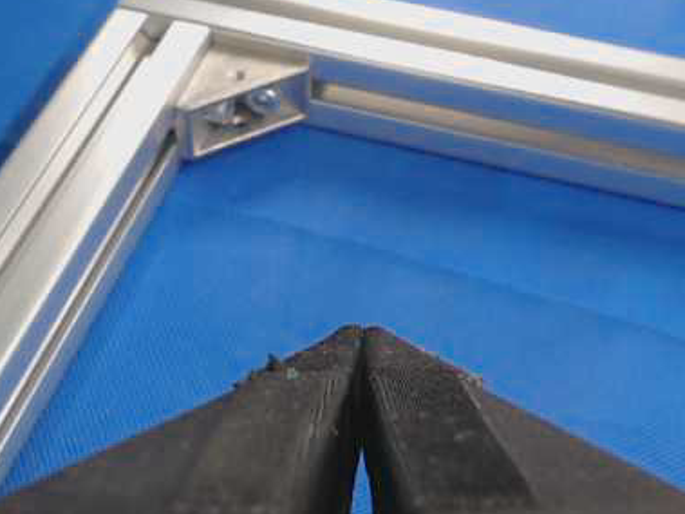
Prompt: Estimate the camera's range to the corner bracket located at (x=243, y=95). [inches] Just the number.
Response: 12.5

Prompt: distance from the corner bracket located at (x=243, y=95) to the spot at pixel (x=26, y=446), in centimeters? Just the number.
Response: 11.4

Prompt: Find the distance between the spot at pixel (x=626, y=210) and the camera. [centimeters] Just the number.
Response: 31.8

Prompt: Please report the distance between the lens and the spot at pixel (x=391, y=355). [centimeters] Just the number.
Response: 13.2

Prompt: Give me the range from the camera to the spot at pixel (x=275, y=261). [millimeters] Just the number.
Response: 301

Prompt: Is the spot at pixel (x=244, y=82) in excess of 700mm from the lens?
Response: no

